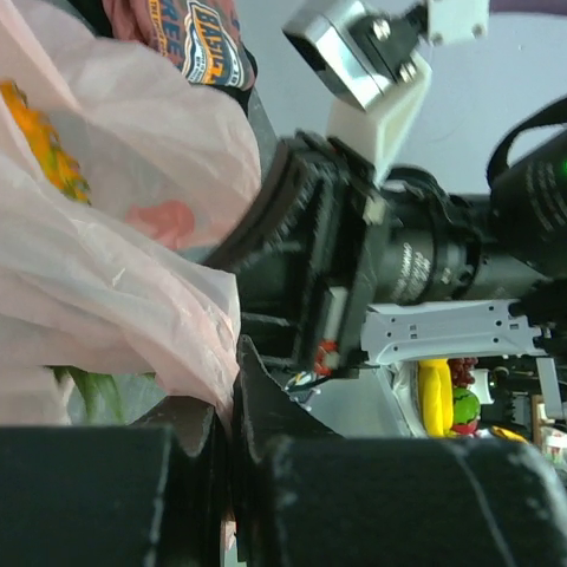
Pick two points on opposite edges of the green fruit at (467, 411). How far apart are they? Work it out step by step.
Actual size ~ 7.5 cm
Opposite edges: (467, 390), (467, 423)
Apparent size = 423 - 390 = 33 px
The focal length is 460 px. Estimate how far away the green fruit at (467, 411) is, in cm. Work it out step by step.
Depth = focal length * actual size / apparent size = 460 * 7.5 / 33 = 104.5 cm
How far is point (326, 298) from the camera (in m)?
0.205
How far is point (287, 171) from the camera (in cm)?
20.6
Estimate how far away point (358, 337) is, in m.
0.215
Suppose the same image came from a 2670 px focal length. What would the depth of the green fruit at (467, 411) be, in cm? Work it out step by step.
Depth = focal length * actual size / apparent size = 2670 * 7.5 / 33 = 606.8 cm
